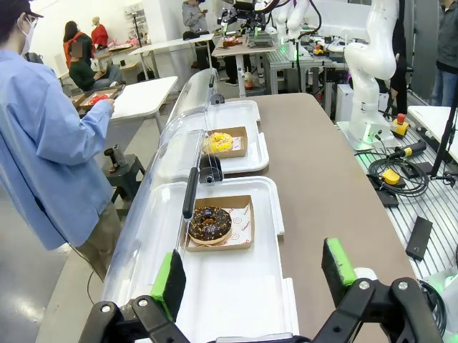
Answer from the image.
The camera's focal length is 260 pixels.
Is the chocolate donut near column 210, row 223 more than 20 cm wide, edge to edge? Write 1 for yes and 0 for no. 0
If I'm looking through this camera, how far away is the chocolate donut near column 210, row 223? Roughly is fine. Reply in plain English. The chocolate donut near column 210, row 223 is at a depth of 52 cm.
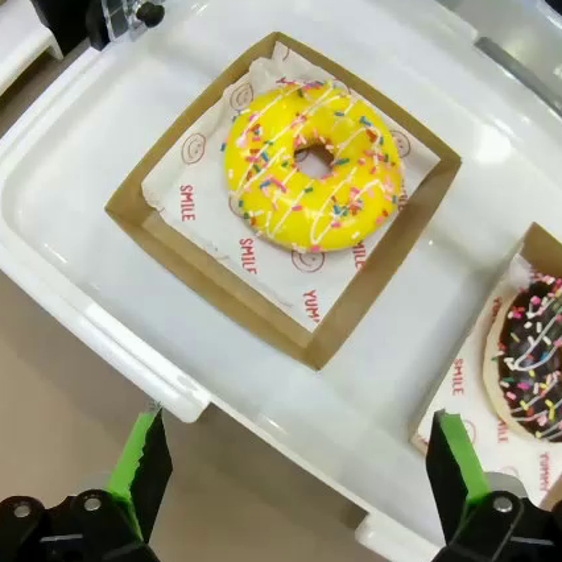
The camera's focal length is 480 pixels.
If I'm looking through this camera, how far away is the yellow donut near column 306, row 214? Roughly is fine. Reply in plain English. The yellow donut near column 306, row 214 is at a depth of 23 cm.
